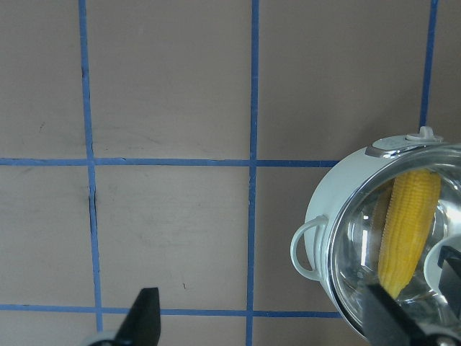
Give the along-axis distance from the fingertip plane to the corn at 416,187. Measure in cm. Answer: About 23.7 cm along the axis.
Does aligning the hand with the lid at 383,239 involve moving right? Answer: Yes
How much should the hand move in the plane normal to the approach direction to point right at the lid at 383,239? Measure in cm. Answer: Move 18.4 cm to the right and 5.6 cm down.
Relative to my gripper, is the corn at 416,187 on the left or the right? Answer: Pretty sure it's right.
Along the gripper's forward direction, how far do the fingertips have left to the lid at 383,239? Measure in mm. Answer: Roughly 268 mm ahead of the tips.
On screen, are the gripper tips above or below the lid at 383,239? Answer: The gripper tips appear below the lid at 383,239 in the photo.
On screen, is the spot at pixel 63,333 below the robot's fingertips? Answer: Yes.
